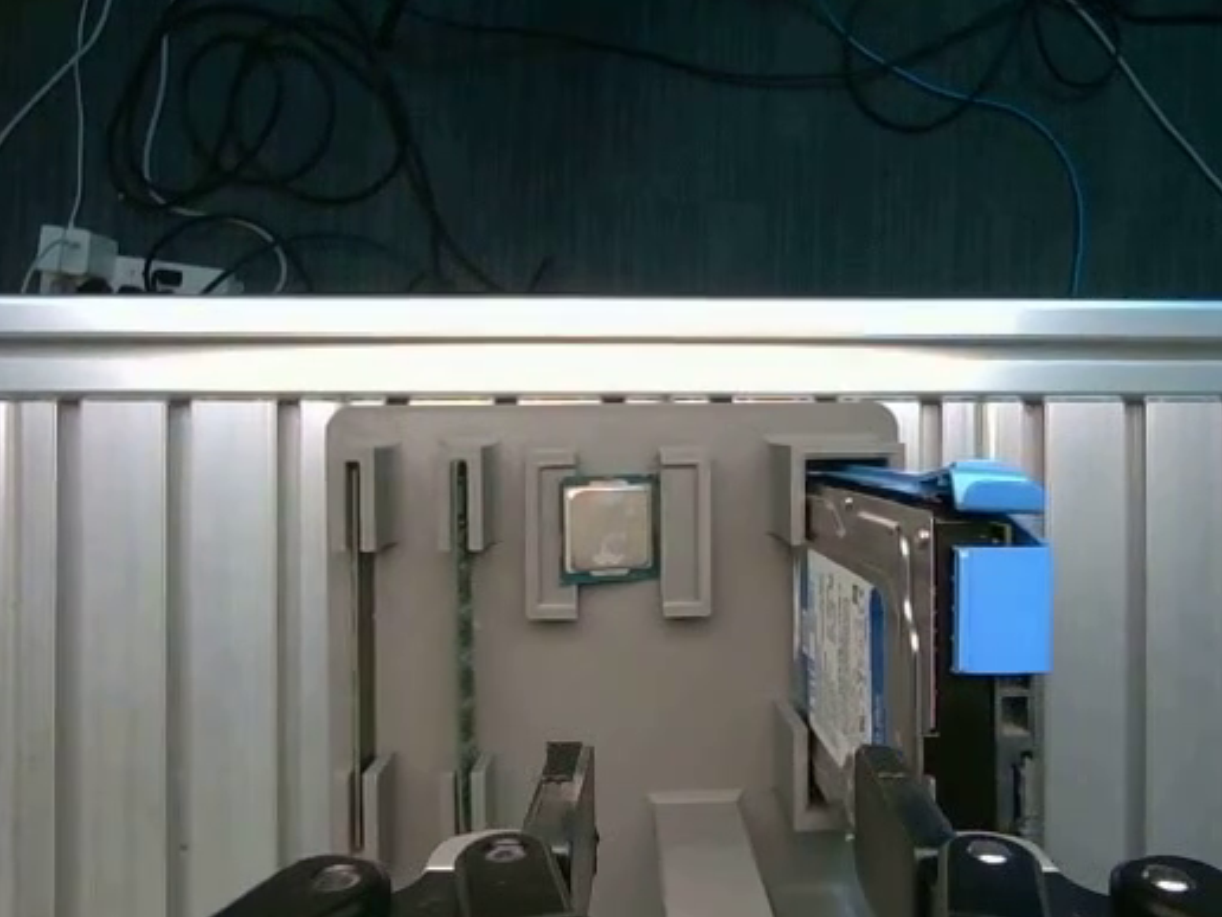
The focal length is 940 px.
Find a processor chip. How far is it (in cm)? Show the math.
Pixel: (609, 510)
Edge pixels: (607, 480), (610, 582)
Size in the image = √((610 - 607)² + (582 - 480)²) = 102 px
Real size ≈ 3.6 cm
Distance from the camera = focal length · real size / size in the image = 940 · 3.6 / 102 = 33.2 cm
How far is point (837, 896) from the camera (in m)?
0.33
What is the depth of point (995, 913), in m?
0.10
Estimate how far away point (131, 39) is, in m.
1.18
